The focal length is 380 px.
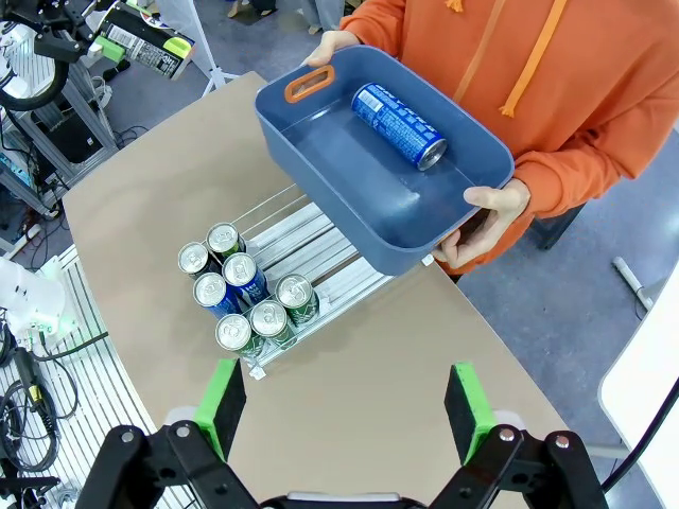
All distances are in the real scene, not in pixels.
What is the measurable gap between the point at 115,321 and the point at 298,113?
533 mm

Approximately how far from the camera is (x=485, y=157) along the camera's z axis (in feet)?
1.40

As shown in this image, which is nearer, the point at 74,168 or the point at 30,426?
the point at 30,426

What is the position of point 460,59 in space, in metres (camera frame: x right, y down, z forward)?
(0.170, -0.283, 0.462)

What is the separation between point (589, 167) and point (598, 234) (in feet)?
5.29

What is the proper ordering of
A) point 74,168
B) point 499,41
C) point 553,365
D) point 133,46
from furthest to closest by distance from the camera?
point 74,168, point 553,365, point 499,41, point 133,46

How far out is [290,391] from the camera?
61.7 cm

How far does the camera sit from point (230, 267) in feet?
1.79

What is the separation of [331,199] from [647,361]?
0.75 metres

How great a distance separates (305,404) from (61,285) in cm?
72.2

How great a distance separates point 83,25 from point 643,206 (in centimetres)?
252.9

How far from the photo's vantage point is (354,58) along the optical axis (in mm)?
468

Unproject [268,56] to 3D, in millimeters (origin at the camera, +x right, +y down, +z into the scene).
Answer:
(-436, -1280, 2102)

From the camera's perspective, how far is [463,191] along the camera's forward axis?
18.59 inches

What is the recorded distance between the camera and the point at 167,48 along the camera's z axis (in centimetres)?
33.1

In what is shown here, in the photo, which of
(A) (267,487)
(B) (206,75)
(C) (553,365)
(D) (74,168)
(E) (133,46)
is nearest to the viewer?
(E) (133,46)

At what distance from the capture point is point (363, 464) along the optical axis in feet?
1.87

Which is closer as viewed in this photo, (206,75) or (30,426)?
(30,426)

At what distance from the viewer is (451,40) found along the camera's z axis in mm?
455

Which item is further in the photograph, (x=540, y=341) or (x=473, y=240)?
(x=540, y=341)

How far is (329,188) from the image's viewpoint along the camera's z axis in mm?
379

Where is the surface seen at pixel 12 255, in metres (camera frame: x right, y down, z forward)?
(-1.935, -0.048, 1.659)

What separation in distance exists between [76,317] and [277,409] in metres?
0.60
